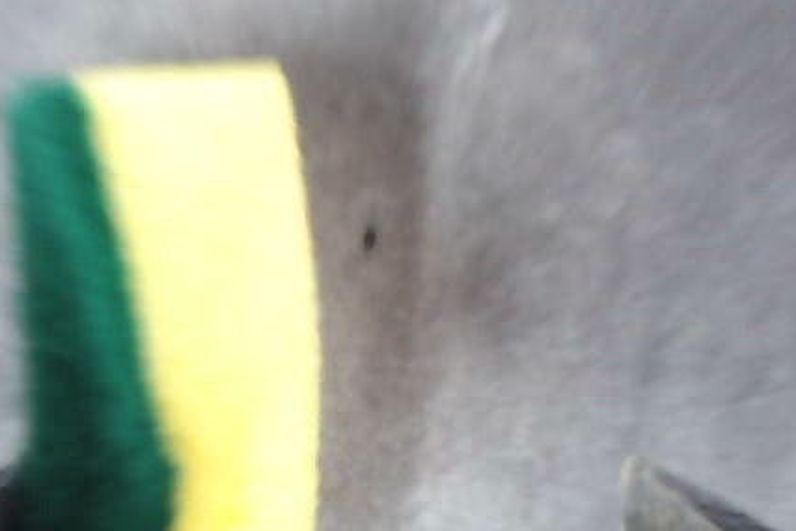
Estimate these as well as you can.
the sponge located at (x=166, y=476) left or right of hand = left
